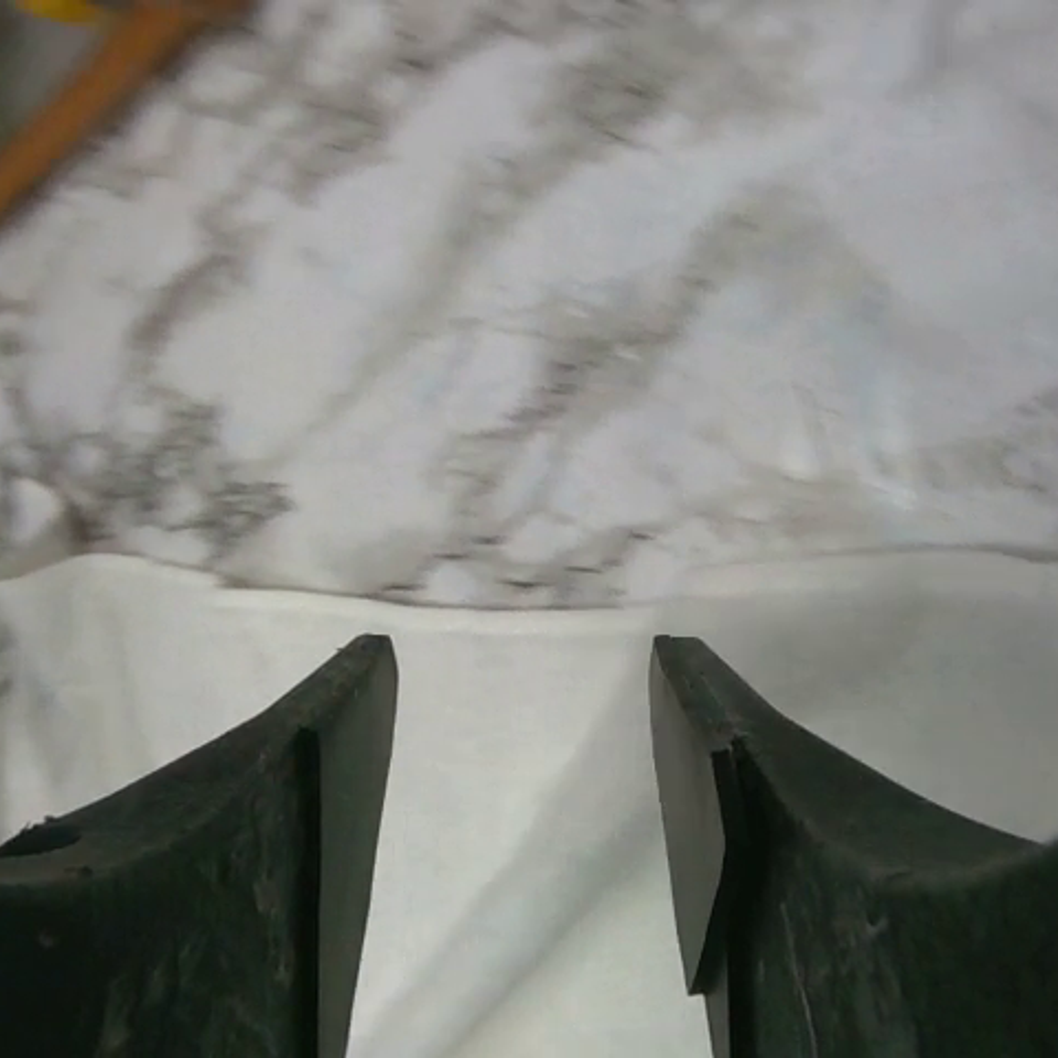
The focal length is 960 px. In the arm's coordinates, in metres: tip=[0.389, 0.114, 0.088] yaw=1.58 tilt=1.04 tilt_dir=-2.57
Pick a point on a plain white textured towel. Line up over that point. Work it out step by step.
Plain white textured towel: at (948, 655)
Where the gripper would land: (782, 602)
Offset right in the image ≈ 0.036 m
Offset up in the image ≈ -0.007 m
Image right, in the arm's axes = (cos(yaw), sin(yaw)) = (cos(1.58), sin(1.58)) = (-0.009, 1.000)
Image up, in the arm's axes = (-sin(yaw), cos(yaw)) = (-1.000, -0.009)
Move = offset right * image right + offset up * image up = 0.036 * (-0.009, 1.000) + (-0.007) * (-1.000, -0.009) = (0.007, 0.036) m
Goal = tip + move = (0.389, 0.114) + (0.007, 0.036) = (0.396, 0.150) m
Distance to move = sqrt(0.007^2 + 0.036^2) = 0.037 m
Lined up before the move (within 0.02 m)? 0.037 >= 0.02, so no
